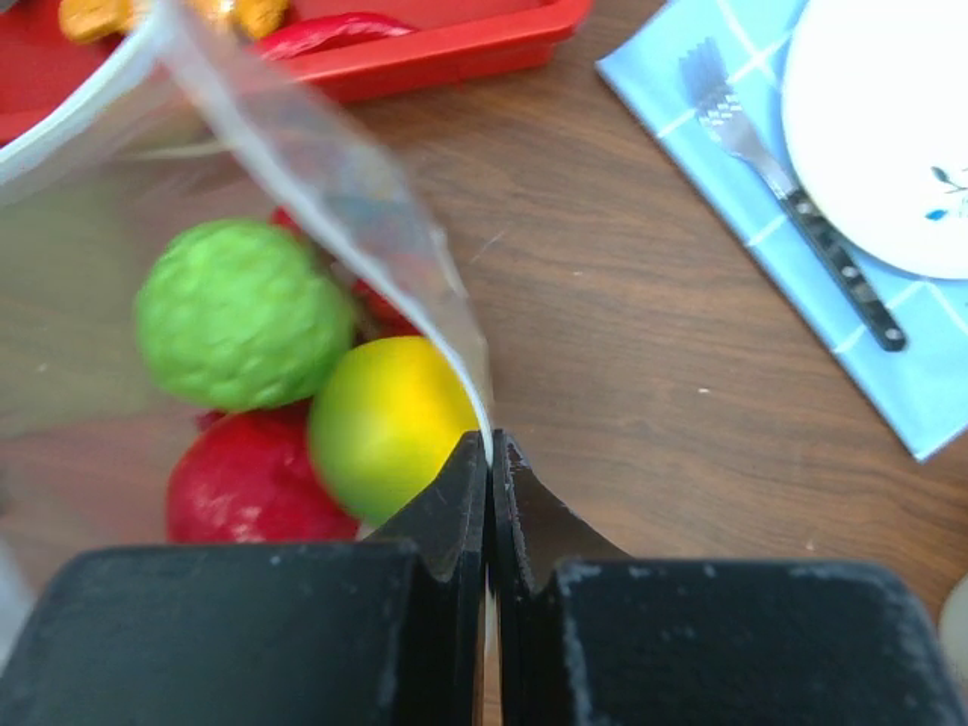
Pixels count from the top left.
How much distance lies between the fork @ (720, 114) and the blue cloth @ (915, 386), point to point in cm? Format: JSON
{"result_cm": 20.2}

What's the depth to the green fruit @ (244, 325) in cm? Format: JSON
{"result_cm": 19.8}

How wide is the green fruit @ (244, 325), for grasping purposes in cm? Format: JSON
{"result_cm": 7.0}

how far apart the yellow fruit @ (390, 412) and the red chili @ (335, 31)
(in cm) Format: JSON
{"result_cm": 25.6}

